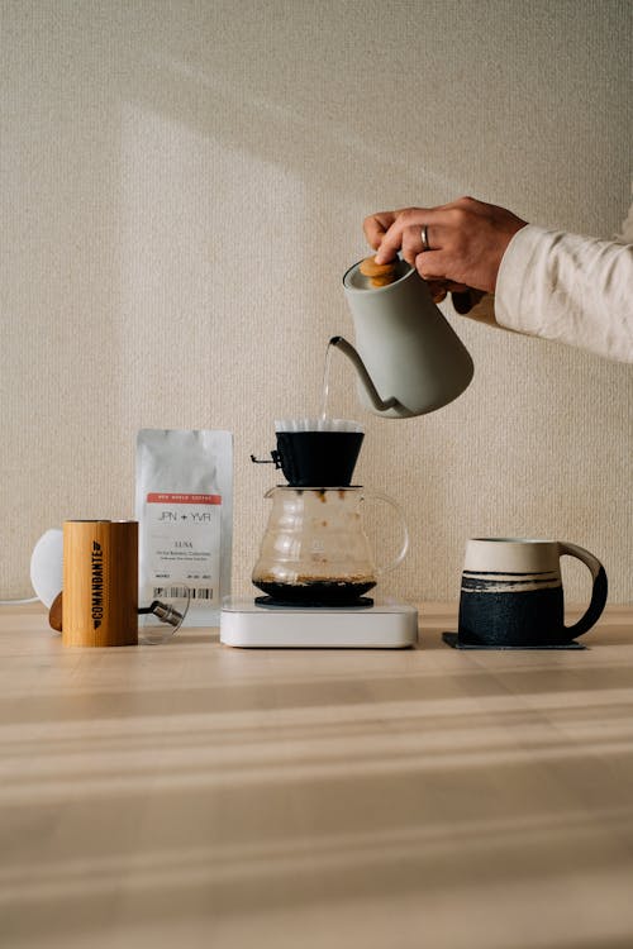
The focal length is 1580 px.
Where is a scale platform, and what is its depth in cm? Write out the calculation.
Pixel: (317, 626)
Edges: (220, 624), (415, 626)
Size in the image = √((415 − 220)² + (626 − 624)²) = 195 px
True size ≈ 15.8 cm
Distance = focal length × true size / size in the image = 1580 × 15.8 / 195 = 128.0 cm
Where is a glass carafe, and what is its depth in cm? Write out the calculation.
Pixel: (320, 547)
Edges: (253, 572), (403, 515)
Size in the image = √((403 − 253)² + (572 − 515)²) = 160 px
True size ≈ 13.5 cm
Distance = focal length × true size / size in the image = 1580 × 13.5 / 160 = 133.3 cm
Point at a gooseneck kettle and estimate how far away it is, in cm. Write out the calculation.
Pixel: (403, 346)
Edges: (361, 261), (433, 410)
Size in the image = √((433 − 361)² + (410 − 261)²) = 165 px
True size ≈ 13.7 cm
Distance = focal length × true size / size in the image = 1580 × 13.7 / 165 = 131.2 cm
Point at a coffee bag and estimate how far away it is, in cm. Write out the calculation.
Pixel: (186, 518)
Edges: (181, 432), (189, 624)
Size in the image = √((189 − 181)² + (624 − 432)²) = 192 px
True size ≈ 17.1 cm
Distance = focal length × true size / size in the image = 1580 × 17.1 / 192 = 140.7 cm
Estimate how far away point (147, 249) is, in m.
1.58
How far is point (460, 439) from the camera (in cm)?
160.2
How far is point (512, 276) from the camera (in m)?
1.28
